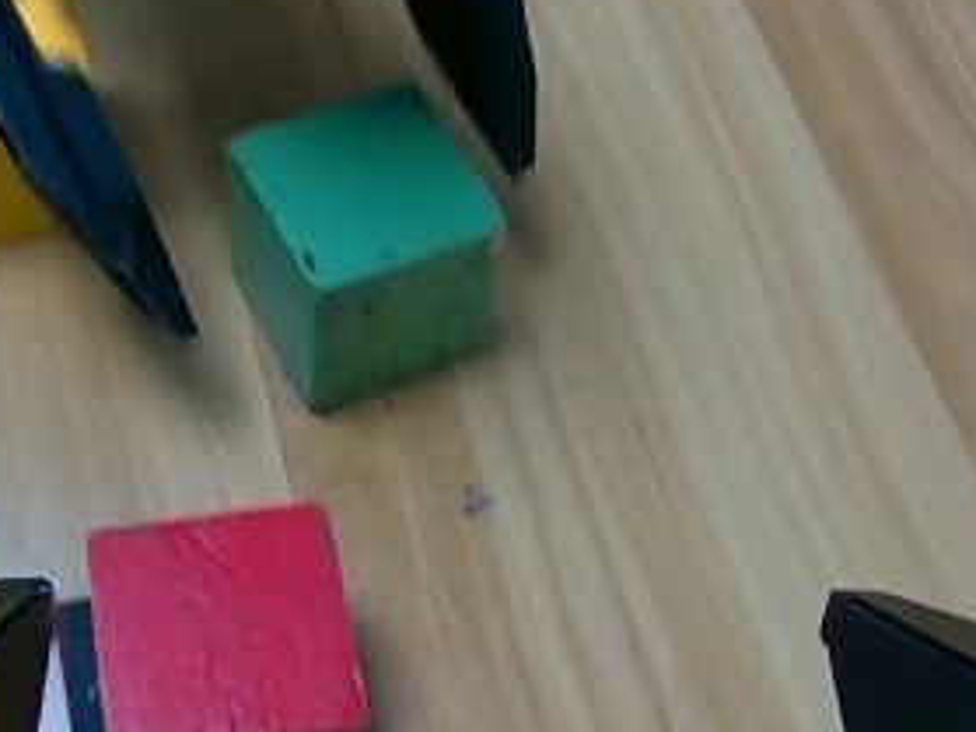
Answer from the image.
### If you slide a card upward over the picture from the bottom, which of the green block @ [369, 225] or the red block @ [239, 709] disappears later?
the green block

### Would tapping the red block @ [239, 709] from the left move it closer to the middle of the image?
yes

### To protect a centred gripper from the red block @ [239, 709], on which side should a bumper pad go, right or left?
left

